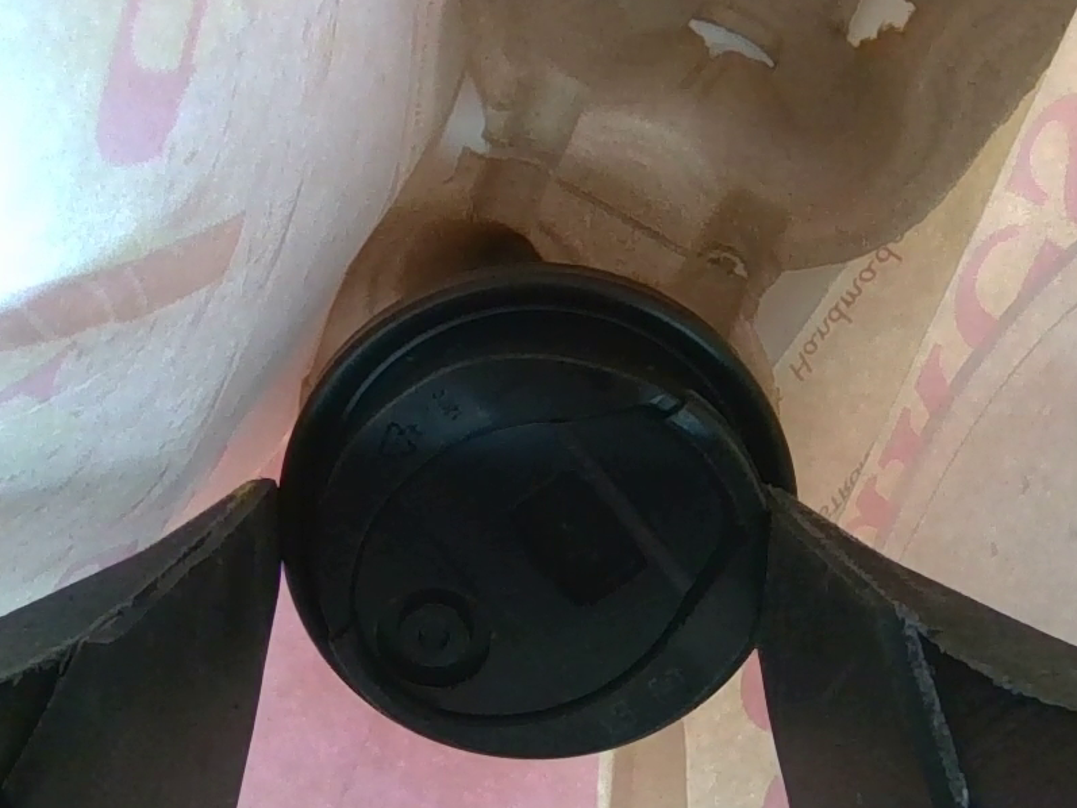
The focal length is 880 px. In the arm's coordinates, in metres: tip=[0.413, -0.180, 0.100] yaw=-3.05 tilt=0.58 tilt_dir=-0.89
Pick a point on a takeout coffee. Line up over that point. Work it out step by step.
Takeout coffee: pixel (523, 485)
Spot straight below the gripper: (518, 513)
Offset right in the image ≈ 0.005 m
Offset up in the image ≈ 0.013 m
Image right, in the arm's axes = (cos(yaw), sin(yaw)) = (cos(-3.05), sin(-3.05)) = (-0.996, -0.091)
Image up, in the arm's axes = (-sin(yaw), cos(yaw)) = (0.091, -0.996)
Move = offset right × image right + offset up × image up = 0.005 × (-0.996, -0.091) + 0.013 × (0.091, -0.996) = (-0.004, -0.013) m
New position = tip + move = (0.413, -0.180) + (-0.004, -0.013) = (0.409, -0.193) m
Distance to move = √((-0.004)² + (-0.013)²) = 0.014 m
Already lined up (within 0.02 m)? 0.014 < 0.02, so yes
